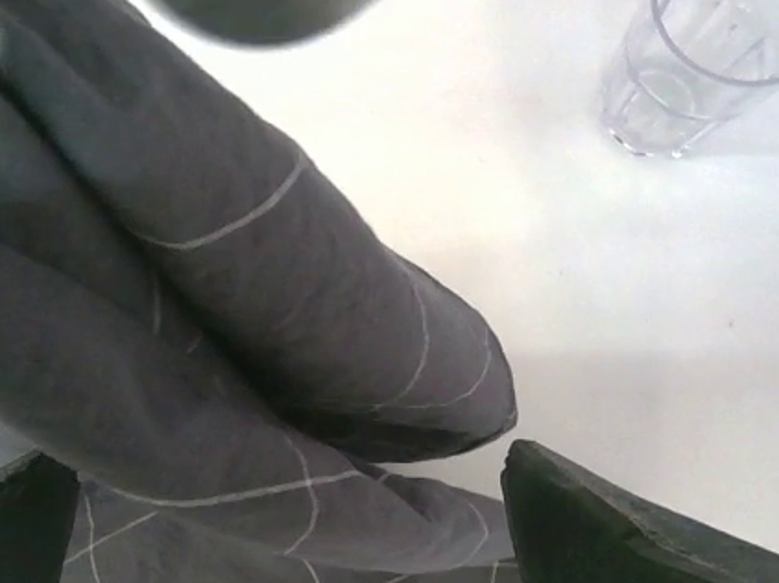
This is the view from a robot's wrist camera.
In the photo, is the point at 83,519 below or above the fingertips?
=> below
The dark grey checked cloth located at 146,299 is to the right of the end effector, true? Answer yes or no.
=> no
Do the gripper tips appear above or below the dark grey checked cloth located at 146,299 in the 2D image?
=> below
